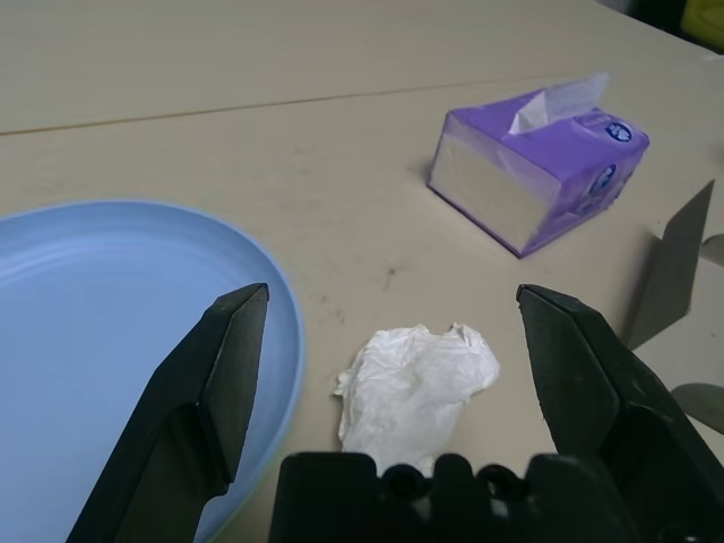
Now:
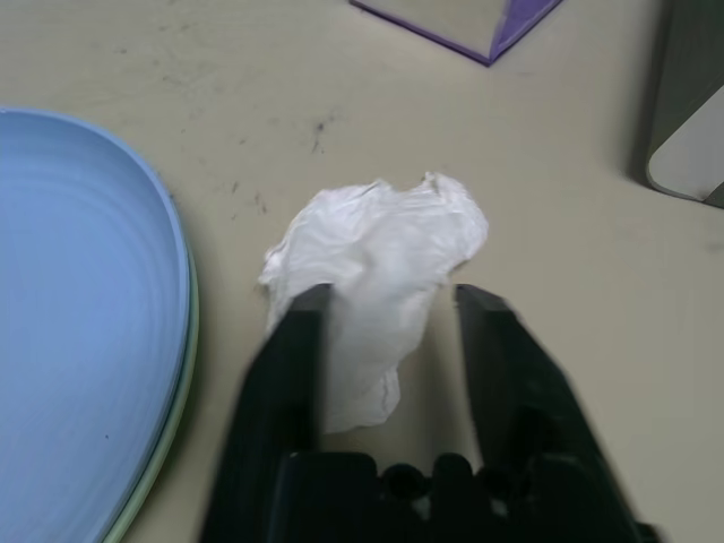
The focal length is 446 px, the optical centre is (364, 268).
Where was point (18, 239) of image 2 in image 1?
[169, 298]
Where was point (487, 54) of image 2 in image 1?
[520, 251]
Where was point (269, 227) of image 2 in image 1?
[344, 336]
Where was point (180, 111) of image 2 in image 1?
[291, 233]
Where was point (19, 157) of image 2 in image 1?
[188, 243]
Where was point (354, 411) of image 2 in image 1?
hidden
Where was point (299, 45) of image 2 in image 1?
[385, 208]
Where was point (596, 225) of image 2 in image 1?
hidden
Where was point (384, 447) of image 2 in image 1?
hidden
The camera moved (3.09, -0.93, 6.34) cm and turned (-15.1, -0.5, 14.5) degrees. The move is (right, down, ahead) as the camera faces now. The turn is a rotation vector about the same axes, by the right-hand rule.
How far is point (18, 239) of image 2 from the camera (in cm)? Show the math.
Same point in image 1: (169, 298)
Lens distortion: small
Without the rotation = (169, 298) rotated by (15.1, 0.5, -14.5) degrees = (172, 229)
Disparity in x = 172 − 18 = 154 px
Pixels from centre = 172 − 364 = -192 px
Depth = (focal length × move right − pixels from centre × move ahead) ÷ disparity = (446 × 3.09 − (-192) × 6.34) ÷ 154 = (1378.14 − (-1217.28)) ÷ 154 = 2595.42 ÷ 154 = 16.9 cm
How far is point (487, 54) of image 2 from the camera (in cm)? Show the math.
Same point in image 1: (520, 251)
Lens distortion: small
Without the rotation = (520, 251) rotated by (15.1, 0.5, -14.5) degrees = (508, 88)
Disparity in y = 88 − 54 = 34 px
Pixels from centre = 88 − 268 = -180 px
Depth = (focal length × move down − pixels from centre × move ahead) ÷ disparity = (446 × (-0.93) − (-180) × 6.34) ÷ 34 = (-414.78 − (-1141.2)) ÷ 34 = 726.42 ÷ 34 = 21.4 cm
